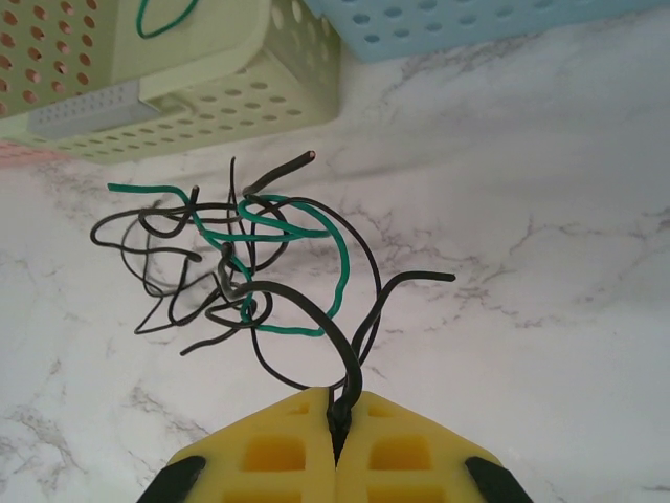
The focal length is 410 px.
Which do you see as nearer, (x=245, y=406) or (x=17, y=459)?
(x=245, y=406)

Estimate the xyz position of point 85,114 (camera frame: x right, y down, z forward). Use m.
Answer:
(-0.115, -0.064, 0.189)

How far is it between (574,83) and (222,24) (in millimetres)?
215

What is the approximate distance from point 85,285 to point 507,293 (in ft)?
0.924

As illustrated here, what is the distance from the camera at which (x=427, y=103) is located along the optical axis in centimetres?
20.8

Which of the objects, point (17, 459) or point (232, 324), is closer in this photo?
point (232, 324)

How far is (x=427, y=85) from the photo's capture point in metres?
0.209

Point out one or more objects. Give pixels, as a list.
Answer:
- black wire (315,312)

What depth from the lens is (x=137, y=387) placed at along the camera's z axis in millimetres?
263

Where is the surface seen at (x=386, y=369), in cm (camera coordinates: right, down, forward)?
(2.5, 5.5, 19.9)

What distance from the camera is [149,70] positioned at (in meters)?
0.295

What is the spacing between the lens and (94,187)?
1.009 ft

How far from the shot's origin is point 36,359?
0.309 m

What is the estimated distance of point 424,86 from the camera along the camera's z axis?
21.0 cm

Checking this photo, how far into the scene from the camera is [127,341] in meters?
0.273

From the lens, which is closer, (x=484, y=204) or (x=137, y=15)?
(x=484, y=204)

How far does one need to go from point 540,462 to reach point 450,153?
0.141 metres

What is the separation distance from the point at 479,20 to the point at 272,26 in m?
0.092
